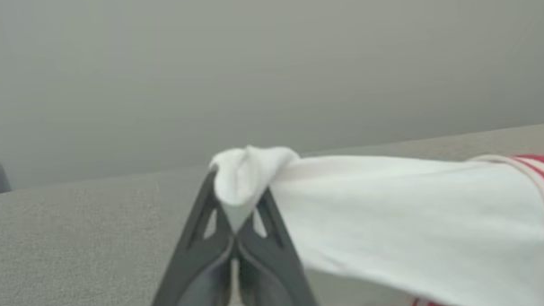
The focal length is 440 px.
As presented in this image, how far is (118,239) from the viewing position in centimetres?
42.0

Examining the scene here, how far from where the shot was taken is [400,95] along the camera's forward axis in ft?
2.61

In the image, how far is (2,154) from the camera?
683 millimetres

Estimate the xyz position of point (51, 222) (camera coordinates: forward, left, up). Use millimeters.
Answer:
(437, 233, -73)

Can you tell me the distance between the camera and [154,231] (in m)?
0.43

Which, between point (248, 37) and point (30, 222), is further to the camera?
point (248, 37)

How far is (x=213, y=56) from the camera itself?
663 millimetres

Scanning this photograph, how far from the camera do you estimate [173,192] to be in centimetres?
48.2

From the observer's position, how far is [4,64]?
1.941 ft

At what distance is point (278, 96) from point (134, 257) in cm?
41.0

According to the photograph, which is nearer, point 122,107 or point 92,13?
point 92,13

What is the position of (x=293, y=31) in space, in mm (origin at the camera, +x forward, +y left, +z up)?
(670, -30, 184)

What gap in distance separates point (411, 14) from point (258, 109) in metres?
0.28

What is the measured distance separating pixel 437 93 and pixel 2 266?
0.72 meters

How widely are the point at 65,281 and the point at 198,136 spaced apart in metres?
0.40

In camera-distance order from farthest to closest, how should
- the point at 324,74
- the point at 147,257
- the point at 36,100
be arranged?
1. the point at 324,74
2. the point at 36,100
3. the point at 147,257

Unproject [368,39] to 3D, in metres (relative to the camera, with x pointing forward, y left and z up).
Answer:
(0.710, -0.149, 0.178)

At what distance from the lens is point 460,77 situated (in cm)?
80.1

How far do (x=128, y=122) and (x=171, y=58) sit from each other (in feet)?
0.44

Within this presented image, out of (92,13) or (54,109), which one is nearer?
(92,13)

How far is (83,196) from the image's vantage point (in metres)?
0.47

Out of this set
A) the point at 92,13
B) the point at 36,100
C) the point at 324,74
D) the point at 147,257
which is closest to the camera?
the point at 147,257

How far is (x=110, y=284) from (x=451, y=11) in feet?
2.09
